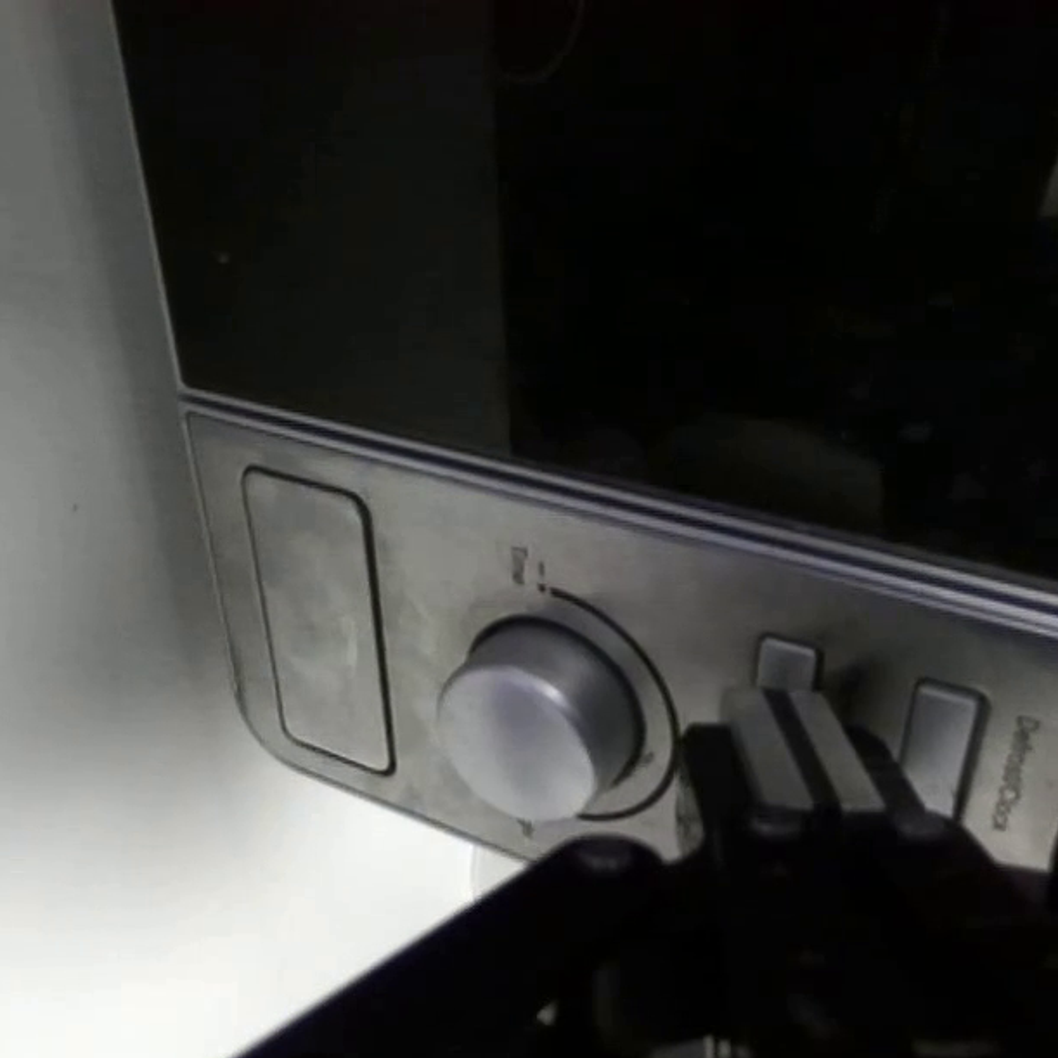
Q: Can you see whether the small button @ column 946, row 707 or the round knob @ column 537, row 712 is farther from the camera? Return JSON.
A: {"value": "round knob"}
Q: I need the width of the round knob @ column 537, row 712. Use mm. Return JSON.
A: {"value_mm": 28}
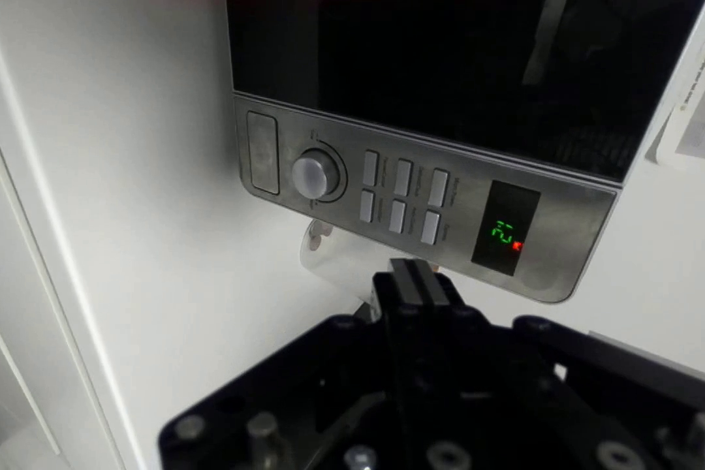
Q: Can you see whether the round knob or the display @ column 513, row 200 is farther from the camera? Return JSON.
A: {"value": "round knob"}
